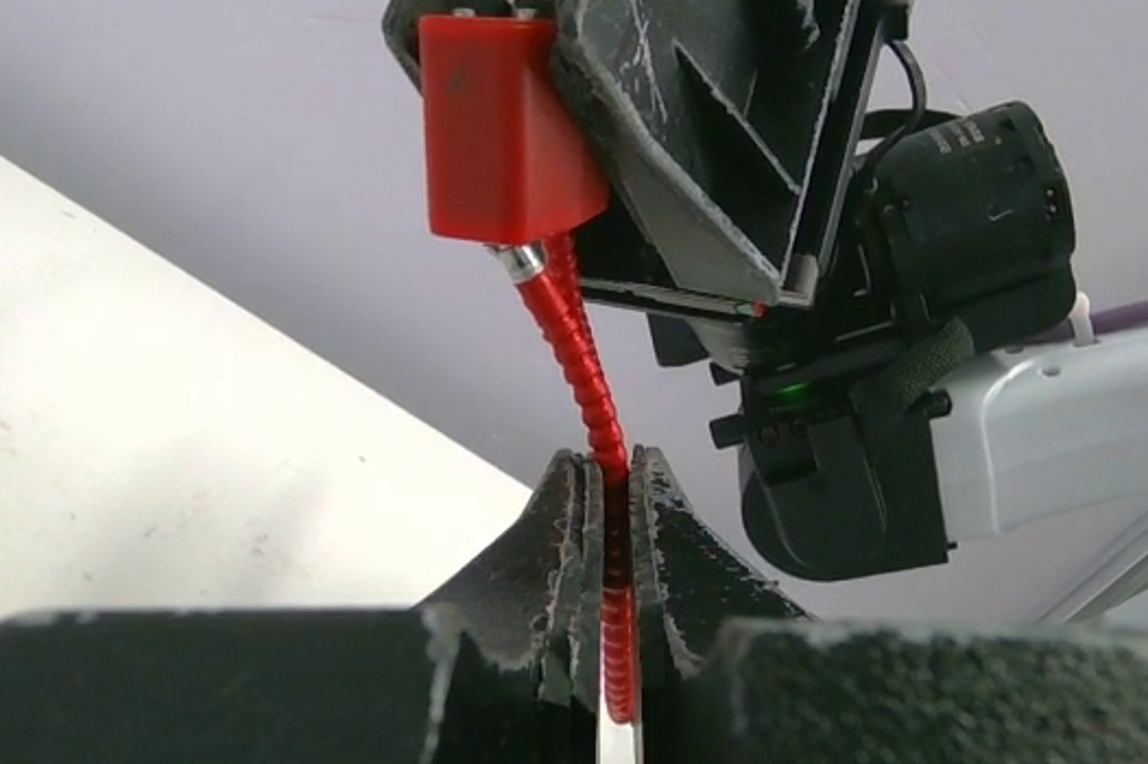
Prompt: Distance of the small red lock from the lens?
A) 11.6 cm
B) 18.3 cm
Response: A

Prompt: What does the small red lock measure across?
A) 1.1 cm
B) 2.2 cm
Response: B

